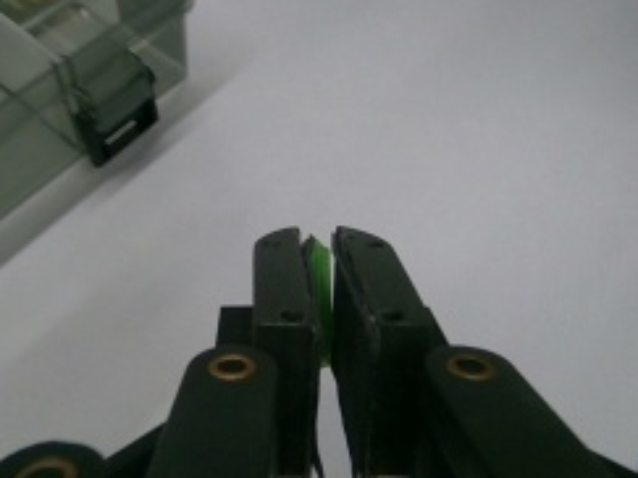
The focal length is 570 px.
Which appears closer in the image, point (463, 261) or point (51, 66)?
point (51, 66)

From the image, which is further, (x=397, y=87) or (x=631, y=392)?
(x=397, y=87)

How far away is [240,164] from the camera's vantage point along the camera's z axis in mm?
189

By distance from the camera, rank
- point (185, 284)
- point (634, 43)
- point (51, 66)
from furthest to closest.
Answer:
1. point (634, 43)
2. point (185, 284)
3. point (51, 66)

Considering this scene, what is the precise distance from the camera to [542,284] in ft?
0.607

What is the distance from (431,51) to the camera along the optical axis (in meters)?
0.230

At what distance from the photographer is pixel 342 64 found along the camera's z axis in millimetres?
219

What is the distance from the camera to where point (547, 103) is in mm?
224

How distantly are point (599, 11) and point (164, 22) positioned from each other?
19.0 centimetres

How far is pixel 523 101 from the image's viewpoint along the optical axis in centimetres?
22.4

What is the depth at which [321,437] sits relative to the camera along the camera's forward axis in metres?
0.149

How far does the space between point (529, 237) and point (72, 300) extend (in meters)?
0.144

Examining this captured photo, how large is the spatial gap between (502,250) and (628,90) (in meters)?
0.098

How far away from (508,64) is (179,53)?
128 mm

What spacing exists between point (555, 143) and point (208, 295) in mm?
138

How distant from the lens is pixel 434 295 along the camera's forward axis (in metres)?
0.177

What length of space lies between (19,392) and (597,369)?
16.3 centimetres

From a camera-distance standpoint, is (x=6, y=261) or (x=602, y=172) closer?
(x=6, y=261)

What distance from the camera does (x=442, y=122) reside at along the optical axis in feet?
0.696

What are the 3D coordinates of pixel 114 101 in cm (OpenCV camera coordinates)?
(-5.9, -4.0, 16.0)

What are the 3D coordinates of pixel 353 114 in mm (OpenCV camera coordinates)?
(12, -45, 208)

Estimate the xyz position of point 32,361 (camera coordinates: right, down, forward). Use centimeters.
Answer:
(-7.8, 3.3, 14.7)

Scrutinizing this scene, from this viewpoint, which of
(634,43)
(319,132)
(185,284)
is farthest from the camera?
(634,43)
